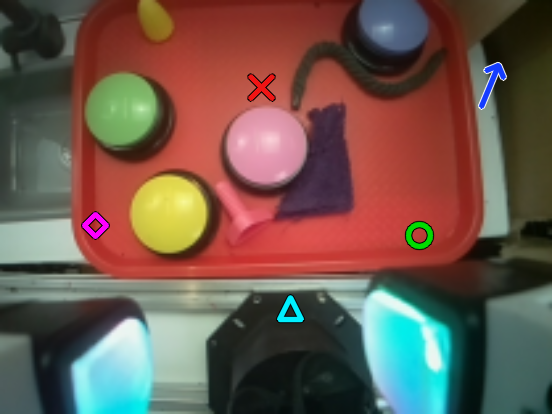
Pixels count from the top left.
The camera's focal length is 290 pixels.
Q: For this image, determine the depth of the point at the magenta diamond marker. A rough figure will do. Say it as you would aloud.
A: Eleven inches
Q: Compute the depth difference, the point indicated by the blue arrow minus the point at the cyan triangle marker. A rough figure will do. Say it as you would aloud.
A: Two inches
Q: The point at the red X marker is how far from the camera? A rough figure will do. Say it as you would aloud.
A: Twelve inches
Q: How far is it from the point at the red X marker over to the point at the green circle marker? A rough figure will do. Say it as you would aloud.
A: Nine inches
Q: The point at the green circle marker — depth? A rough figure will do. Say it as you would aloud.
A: Twelve inches
